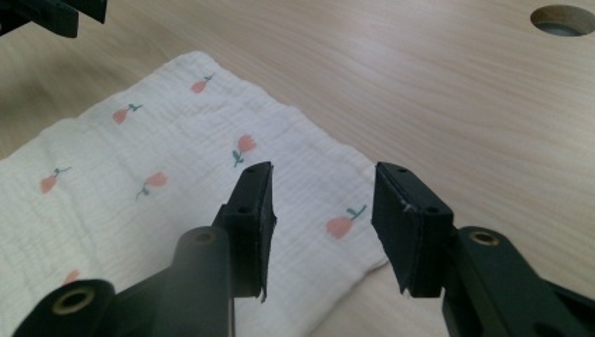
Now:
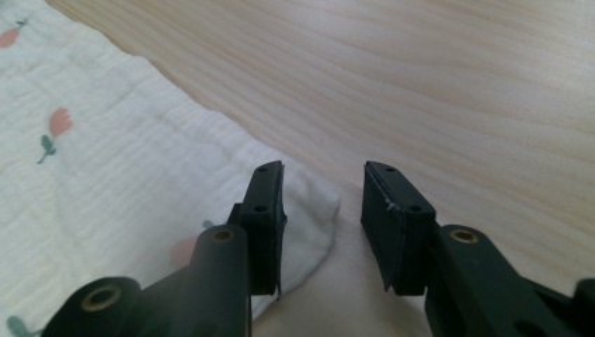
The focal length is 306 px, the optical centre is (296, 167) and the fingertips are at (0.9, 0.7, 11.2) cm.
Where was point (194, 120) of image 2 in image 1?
[334, 149]
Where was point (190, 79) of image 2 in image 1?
[328, 123]
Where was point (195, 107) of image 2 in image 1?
[334, 141]
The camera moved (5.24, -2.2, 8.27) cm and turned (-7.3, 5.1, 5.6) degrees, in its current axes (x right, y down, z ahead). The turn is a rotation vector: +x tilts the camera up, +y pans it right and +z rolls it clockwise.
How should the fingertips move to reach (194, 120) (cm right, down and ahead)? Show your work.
In image 1: (334, 149)
Lens distortion: small
Without the rotation = (334, 149) rotated by (7.3, -5.1, -5.6) degrees = (303, 107)
Disparity in x = 303 - 194 = 109 px
Pixels from centre = 303 - 296 = 7 px
Depth = (focal length × move right - pixels from centre × move ahead) / disparity = (306 × 5.24 - 7 × 8.27) / 109 = (1603.44 - 57.89) / 109 = 1545.55 / 109 = 14.2 cm
Right of the camera = (x - centre x) × depth / focal length = (194 - 296) × 14.2 / 306 = -4.7 cm
Down from the camera = (y - centre y) × depth / focal length = (120 - 167) × 14.2 / 306 = -2.2 cm
From the fingertips = (right, down, depth) - fingertips = (-4.7, -2.2, 14.2) - (0.9, 0.7, 11.2) = (-5.6, -2.9, 3.0) cm
Between the fingers? no
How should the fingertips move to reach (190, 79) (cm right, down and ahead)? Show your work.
In image 1: (328, 123)
Lens distortion: small
Without the rotation = (328, 123) rotated by (7.3, -5.1, -5.6) degrees = (295, 81)
Disparity in x = 295 - 190 = 105 px
Pixels from centre = 295 - 296 = -1 px
Depth = (focal length × move right - pixels from centre × move ahead) / disparity = (306 × 5.24 - (-1) × 8.27) / 105 = (1603.44 - (-8.27)) / 105 = 1611.71 / 105 = 15.3 cm
Right of the camera = (x - centre x) × depth / focal length = (190 - 296) × 15.3 / 306 = -5.3 cm
Down from the camera = (y - centre y) × depth / focal length = (79 - 167) × 15.3 / 306 = -4.4 cm
From the fingertips = (right, down, depth) - fingertips = (-5.3, -4.4, 15.3) - (0.9, 0.7, 11.2) = (-6.2, -5.1, 4.1) cm
Between the fingers? no
